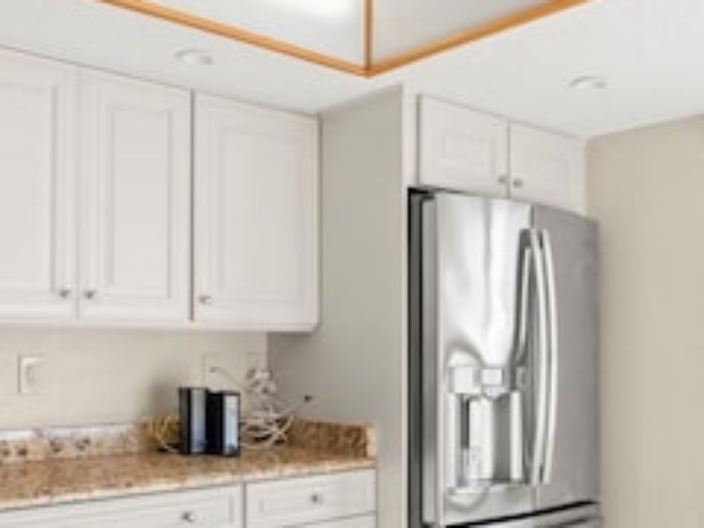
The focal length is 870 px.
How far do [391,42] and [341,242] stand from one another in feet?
2.58

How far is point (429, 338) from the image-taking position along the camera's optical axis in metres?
3.00

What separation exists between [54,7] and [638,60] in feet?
5.71

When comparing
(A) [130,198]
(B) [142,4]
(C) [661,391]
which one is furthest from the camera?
(C) [661,391]

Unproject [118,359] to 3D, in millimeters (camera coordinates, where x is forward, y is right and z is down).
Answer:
(3162, -852, 358)

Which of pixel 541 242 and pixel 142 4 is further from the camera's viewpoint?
pixel 541 242

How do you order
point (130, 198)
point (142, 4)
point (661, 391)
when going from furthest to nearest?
1. point (661, 391)
2. point (130, 198)
3. point (142, 4)

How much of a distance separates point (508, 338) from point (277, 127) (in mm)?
1162

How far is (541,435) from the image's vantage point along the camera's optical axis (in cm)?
318

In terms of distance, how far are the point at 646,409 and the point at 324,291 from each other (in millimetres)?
1405

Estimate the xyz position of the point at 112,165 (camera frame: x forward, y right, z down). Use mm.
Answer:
(2868, -773, -305)

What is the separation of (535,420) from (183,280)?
137cm

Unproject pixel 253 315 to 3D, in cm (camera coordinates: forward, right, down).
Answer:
(317, -36, 20)

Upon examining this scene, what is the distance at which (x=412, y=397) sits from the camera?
119 inches

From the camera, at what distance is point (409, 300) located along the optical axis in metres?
3.04

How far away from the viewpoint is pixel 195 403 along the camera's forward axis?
10.1ft

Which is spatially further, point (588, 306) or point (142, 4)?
point (588, 306)

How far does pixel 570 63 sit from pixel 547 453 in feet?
4.53

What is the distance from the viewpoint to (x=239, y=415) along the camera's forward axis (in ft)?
10.5

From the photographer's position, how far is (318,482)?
9.58ft

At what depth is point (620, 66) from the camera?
2.88 meters

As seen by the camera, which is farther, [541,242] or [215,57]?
[541,242]

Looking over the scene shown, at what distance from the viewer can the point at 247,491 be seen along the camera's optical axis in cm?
274
